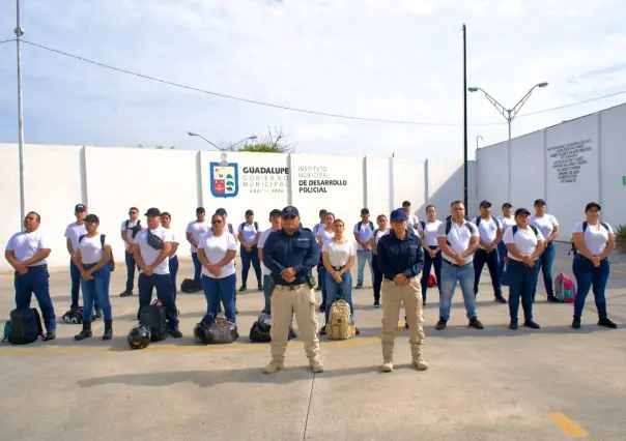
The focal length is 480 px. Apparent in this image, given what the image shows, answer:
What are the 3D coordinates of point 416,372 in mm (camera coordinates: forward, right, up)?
(5246, 1123, -1653)

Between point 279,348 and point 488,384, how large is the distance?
2215 millimetres

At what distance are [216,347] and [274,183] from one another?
14.0m

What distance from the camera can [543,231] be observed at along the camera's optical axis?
345 inches

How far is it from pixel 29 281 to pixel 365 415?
5105mm

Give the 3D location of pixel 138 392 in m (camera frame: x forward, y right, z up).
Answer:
(4.84, -1.75, -1.73)

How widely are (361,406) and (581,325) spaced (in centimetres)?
445

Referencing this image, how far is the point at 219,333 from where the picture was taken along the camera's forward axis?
21.4ft

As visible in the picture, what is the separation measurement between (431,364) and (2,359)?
5.27 meters

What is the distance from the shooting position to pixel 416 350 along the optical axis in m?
5.36

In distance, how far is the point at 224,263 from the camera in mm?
6703

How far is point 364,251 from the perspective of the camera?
32.9 feet

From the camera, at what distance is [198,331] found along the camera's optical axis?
6562mm

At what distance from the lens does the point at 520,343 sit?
630 centimetres

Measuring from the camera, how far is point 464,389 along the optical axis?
472 centimetres

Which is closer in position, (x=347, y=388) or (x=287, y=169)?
(x=347, y=388)

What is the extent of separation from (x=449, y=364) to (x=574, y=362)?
141 cm

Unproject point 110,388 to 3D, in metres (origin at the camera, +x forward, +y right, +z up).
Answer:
(4.96, -2.09, -1.73)

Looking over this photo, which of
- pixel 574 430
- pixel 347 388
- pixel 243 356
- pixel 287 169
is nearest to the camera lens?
pixel 574 430

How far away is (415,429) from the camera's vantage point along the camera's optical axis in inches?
155

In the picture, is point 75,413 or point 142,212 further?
point 142,212

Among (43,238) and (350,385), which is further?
(43,238)

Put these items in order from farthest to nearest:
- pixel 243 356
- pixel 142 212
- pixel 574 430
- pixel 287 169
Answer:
pixel 287 169 → pixel 142 212 → pixel 243 356 → pixel 574 430
